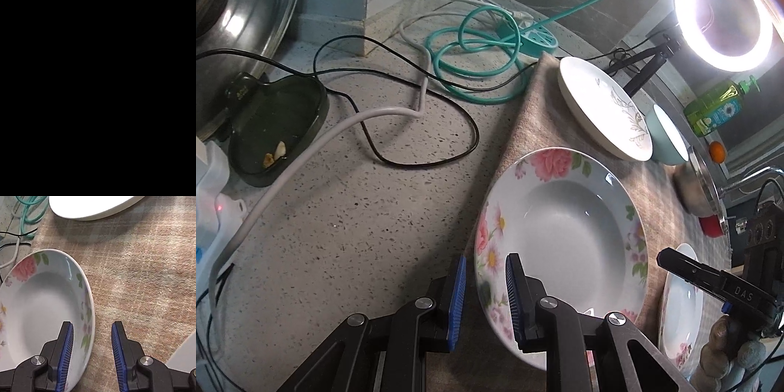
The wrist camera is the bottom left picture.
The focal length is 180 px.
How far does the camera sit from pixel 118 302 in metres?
0.175

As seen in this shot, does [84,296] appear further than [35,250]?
No

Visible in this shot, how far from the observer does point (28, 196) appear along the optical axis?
0.405 meters

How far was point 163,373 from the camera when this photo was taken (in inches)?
2.80

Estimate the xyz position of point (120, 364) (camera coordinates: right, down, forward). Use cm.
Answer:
(1.2, 3.5, 8.4)

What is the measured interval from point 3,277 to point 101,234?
263mm

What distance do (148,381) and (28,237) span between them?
1.131 ft

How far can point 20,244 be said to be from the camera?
0.349m

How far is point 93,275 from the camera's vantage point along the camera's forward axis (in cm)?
19.5

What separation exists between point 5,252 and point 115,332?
0.376 metres

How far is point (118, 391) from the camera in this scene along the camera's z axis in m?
0.152

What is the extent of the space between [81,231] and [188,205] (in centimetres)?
13.5

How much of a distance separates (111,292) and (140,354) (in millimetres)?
98

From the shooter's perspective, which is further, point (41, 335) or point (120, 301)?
point (41, 335)

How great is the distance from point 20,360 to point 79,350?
0.109 m

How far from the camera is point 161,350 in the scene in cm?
14.3

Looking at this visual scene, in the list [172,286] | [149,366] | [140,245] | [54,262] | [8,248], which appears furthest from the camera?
[8,248]

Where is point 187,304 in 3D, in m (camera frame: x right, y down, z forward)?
(0.077, 0.010, 0.140)

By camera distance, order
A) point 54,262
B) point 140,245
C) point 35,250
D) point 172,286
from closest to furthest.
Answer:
point 172,286, point 140,245, point 54,262, point 35,250

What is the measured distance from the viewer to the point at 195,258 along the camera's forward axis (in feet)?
0.462

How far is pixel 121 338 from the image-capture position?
0.336 ft

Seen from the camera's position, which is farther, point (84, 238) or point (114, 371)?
point (84, 238)

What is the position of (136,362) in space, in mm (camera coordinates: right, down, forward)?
(19, 34, 82)
